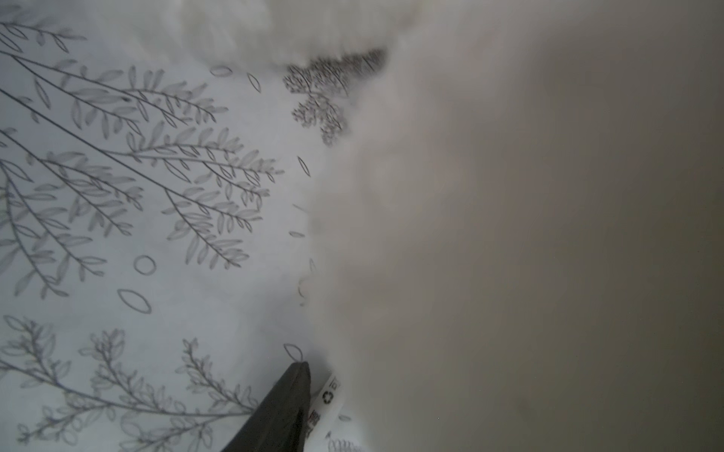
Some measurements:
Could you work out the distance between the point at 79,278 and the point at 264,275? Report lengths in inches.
2.2in.
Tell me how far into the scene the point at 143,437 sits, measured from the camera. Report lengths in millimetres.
82mm.
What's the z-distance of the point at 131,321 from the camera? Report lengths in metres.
0.084m.
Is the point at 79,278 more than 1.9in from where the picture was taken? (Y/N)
Y.
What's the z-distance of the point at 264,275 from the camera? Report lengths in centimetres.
9.6cm.
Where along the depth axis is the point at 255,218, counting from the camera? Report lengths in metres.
0.097m.
